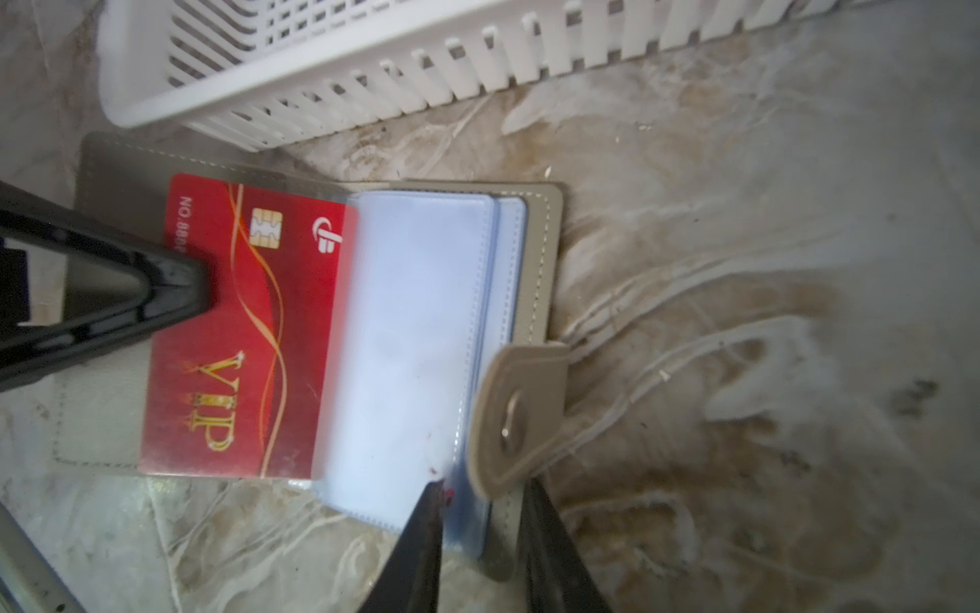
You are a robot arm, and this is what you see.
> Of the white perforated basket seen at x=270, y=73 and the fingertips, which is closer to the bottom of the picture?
the fingertips
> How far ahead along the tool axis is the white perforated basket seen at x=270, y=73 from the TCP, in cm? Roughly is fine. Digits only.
4
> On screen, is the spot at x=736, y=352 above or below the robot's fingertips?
above
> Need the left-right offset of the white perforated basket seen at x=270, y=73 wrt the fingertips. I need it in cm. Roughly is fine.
left 6
